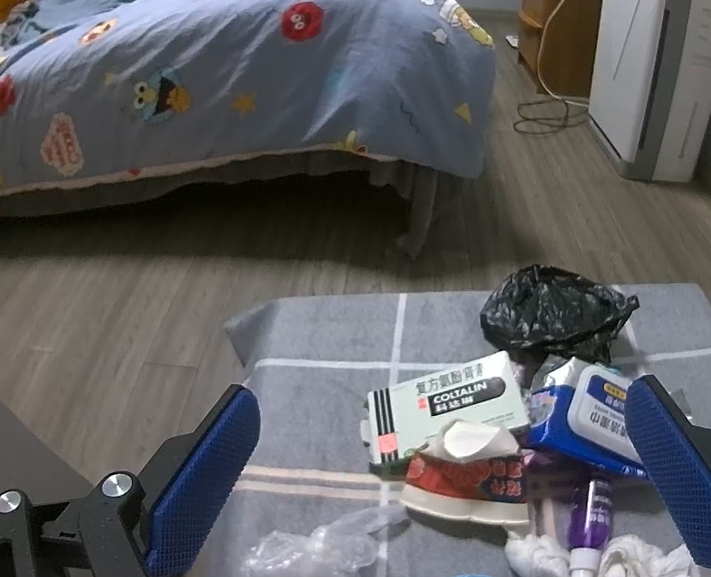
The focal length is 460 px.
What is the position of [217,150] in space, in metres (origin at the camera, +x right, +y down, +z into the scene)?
(-0.284, -0.266, 0.852)

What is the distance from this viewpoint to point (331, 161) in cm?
86.0

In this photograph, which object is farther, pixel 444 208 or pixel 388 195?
pixel 388 195

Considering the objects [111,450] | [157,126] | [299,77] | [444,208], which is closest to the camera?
[111,450]

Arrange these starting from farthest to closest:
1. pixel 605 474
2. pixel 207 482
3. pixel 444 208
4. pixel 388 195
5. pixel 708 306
pixel 388 195
pixel 444 208
pixel 708 306
pixel 605 474
pixel 207 482

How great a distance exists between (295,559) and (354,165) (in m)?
0.716

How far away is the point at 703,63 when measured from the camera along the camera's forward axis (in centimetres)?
77.0

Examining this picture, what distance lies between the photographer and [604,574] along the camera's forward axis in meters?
0.249

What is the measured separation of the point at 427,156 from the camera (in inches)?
30.26

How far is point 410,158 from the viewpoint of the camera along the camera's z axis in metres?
0.765

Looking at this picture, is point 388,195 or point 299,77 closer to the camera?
point 299,77

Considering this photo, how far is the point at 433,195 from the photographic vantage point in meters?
0.860

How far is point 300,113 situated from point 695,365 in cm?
73.0

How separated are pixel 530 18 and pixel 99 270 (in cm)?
175.4

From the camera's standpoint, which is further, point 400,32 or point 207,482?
point 400,32

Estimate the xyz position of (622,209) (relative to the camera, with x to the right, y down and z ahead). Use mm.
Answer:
(638, -189, 949)

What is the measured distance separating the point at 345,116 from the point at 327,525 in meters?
0.637

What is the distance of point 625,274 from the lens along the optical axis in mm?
790

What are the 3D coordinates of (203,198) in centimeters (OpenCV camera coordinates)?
(-41.1, -23.0, 114.7)

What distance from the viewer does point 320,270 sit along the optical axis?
35.44 inches

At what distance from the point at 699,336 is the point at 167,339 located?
2.744 ft

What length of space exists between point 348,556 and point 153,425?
49.2 centimetres

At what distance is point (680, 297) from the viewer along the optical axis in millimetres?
434
